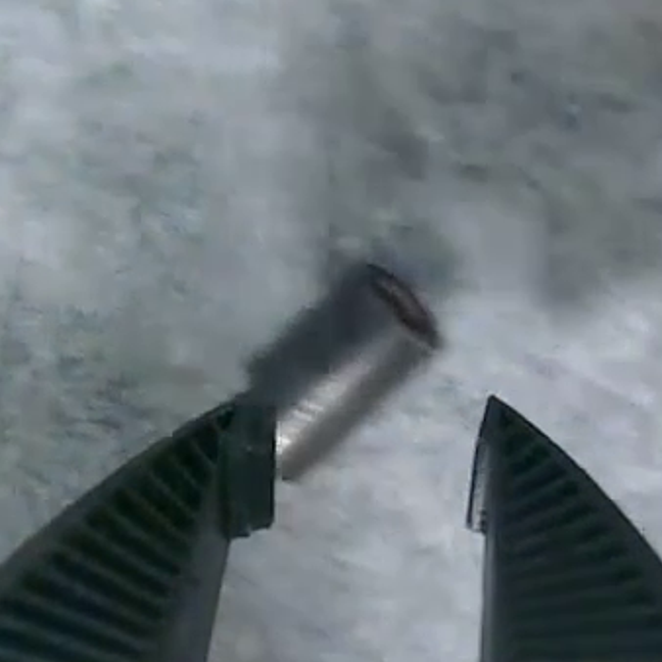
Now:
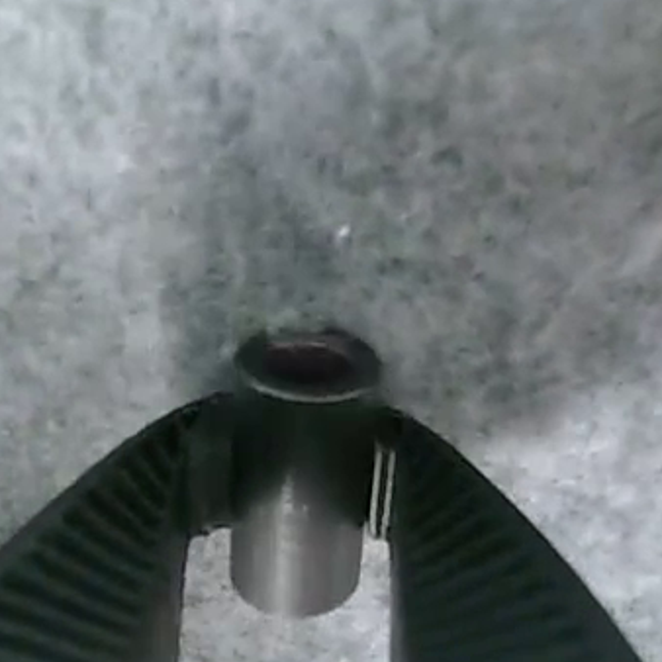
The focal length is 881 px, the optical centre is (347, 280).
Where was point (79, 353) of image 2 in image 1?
[203, 227]
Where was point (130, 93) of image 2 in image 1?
[274, 10]
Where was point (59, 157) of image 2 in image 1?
[208, 57]
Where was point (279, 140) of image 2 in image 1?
[383, 55]
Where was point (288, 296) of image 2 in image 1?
[384, 192]
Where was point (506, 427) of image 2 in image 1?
[543, 320]
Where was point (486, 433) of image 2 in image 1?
[526, 324]
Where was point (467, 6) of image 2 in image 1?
out of view
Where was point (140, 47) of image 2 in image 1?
out of view
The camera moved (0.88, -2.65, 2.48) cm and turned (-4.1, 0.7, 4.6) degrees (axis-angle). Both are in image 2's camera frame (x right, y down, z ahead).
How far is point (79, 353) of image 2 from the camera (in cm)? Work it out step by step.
Same point in image 1: (203, 227)
Lens distortion: small
Corrected for the turn = (203, 227) rotated by (4.1, -0.7, -4.6) degrees = (185, 176)
Disparity in y = 176 - 353 = -177 px
Pixels from centre = 176 - 280 = -104 px
Depth = (focal length * move down - pixels from centre * move ahead) / disparity = (881 * (-2.65) - (-104) * 2.48) / (-177) = (-2334.65 - (-257.92)) / (-177) = -2076.73 / (-177) = 11.7 cm
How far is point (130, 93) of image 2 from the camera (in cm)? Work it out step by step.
Same point in image 1: (274, 10)
Lens distortion: small
Corrected for the turn = (274, 10) rotated by (4.1, -0.7, -4.6) degrees = (237, -54)
Disparity in y = -54 - 93 = -147 px
Pixels from centre = -54 - 280 = -334 px
Depth = (focal length * move down - pixels from centre * move ahead) / disparity = (881 * (-2.65) - (-334) * 2.48) / (-147) = (-2334.65 - (-828.32)) / (-147) = -1506.33 / (-147) = 10.2 cm
